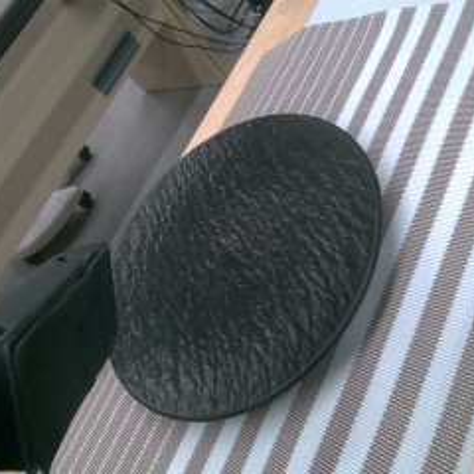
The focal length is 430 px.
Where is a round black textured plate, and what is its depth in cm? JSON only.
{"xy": [247, 253], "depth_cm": 27.4}
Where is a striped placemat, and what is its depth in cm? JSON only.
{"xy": [453, 81], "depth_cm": 26.0}
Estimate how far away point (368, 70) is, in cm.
30.7
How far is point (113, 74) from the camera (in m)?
1.338
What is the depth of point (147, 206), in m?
0.339
